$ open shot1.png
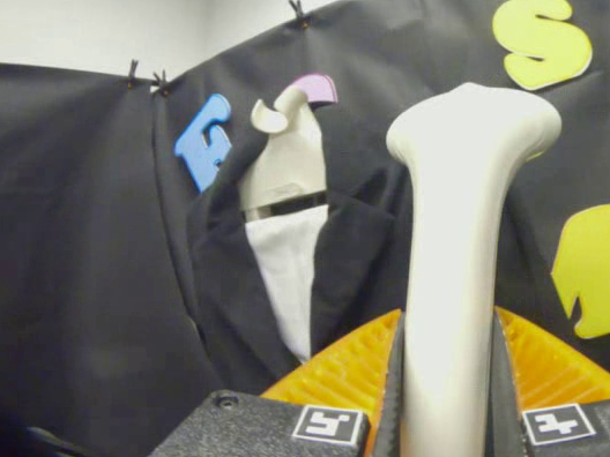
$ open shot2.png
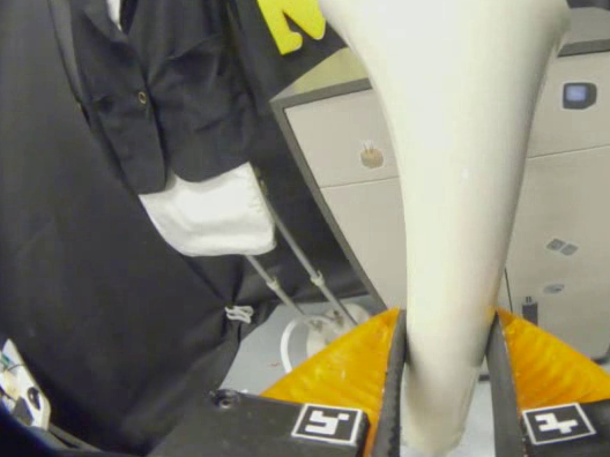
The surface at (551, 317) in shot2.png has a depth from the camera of 13.3 inches.
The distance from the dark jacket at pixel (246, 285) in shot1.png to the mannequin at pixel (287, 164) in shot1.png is 5.9 inches.
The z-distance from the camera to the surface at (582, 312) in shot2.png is 12.8 inches.
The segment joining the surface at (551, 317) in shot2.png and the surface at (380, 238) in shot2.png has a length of 8.8 inches.
